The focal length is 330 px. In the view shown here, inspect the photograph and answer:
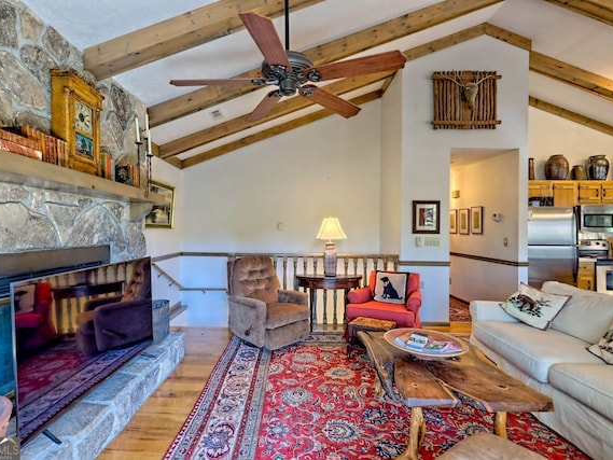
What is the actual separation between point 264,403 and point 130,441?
3.05ft

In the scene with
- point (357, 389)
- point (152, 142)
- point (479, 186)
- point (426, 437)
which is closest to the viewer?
point (426, 437)

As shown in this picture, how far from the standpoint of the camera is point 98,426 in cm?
191

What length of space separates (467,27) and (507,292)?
3.71 meters

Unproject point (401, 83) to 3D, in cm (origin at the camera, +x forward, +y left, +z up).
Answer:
(475, -134, 208)

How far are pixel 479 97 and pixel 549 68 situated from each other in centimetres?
122

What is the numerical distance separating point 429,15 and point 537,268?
3787mm

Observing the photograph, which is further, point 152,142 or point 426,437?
point 152,142

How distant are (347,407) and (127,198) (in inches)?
99.9

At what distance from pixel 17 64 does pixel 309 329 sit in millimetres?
3551

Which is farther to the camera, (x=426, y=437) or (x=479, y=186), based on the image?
(x=479, y=186)

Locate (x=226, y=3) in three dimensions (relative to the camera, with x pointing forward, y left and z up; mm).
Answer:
(2381, 579, 1637)

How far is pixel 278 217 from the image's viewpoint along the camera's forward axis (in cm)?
583

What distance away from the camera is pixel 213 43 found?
2.78 meters

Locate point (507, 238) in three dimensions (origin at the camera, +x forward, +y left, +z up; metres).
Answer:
(4.91, -2.92, -0.12)

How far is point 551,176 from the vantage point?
18.2ft

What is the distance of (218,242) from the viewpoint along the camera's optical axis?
19.1ft

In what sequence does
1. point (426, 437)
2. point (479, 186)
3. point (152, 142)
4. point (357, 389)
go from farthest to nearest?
point (479, 186)
point (152, 142)
point (357, 389)
point (426, 437)

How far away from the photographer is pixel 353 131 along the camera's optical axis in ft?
19.1

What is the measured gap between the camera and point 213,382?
2.89 meters

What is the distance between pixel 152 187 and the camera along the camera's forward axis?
14.4ft

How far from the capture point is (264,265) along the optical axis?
14.1 ft

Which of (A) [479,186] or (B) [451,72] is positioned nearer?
(B) [451,72]
